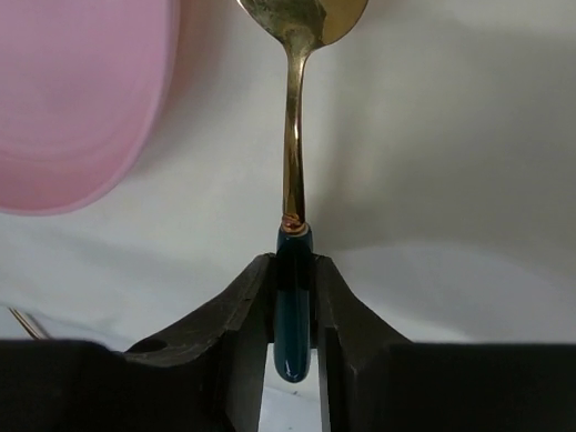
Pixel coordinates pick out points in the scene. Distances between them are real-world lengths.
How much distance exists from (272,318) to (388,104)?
7.5 cm

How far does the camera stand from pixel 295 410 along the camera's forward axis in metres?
0.251

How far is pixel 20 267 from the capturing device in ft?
0.806

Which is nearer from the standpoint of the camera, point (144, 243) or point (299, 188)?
point (299, 188)

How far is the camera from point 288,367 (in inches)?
6.62

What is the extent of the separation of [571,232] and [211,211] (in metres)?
0.126

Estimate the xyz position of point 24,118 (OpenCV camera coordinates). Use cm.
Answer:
(-10.6, -4.0, 18.0)

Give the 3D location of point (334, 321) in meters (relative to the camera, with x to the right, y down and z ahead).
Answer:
(0.009, 0.021, 0.088)

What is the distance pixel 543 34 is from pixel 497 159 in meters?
0.035

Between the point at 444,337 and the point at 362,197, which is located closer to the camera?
the point at 362,197

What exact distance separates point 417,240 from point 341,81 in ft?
0.198

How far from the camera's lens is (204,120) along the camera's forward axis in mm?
151

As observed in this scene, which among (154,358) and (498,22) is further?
(498,22)

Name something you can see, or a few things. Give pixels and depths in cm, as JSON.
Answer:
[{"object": "dark green handle", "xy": [293, 324], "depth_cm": 15.7}]

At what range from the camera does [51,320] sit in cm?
26.9

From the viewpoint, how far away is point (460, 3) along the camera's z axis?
0.105m

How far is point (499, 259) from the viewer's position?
5.56 inches

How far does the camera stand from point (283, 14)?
0.102 meters
